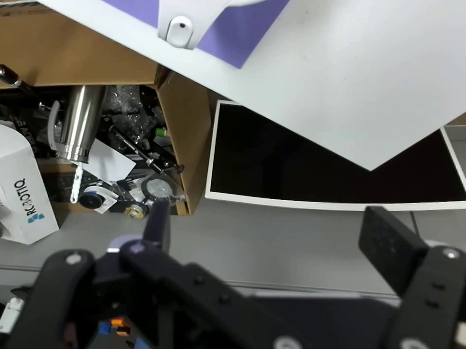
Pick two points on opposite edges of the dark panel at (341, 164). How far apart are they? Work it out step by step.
Actual size: about 73.9 cm
Endpoints: (211, 149), (465, 179)
Apparent size = sqrt((465 - 211)^2 + (179 - 149)^2) = 256 px
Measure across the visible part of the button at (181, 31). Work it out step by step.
Actual size: about 1.7 cm
Endpoints: (168, 28), (191, 34)
Apparent size = sqrt((191 - 168)^2 + (34 - 28)^2) = 24 px
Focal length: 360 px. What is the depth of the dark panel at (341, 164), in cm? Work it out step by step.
Depth = focal length * actual size / apparent size = 360 * 73.9 / 256 = 103.9 cm
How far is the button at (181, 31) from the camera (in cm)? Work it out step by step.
Depth = focal length * actual size / apparent size = 360 * 1.7 / 24 = 25.5 cm
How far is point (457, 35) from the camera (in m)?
0.403
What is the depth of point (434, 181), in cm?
101.2
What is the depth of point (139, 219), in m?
1.236
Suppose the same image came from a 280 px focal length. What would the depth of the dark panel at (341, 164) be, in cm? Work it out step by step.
Depth = focal length * actual size / apparent size = 280 * 73.9 / 256 = 80.8 cm
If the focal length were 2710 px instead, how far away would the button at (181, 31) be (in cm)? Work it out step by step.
Depth = focal length * actual size / apparent size = 2710 * 1.7 / 24 = 192.0 cm
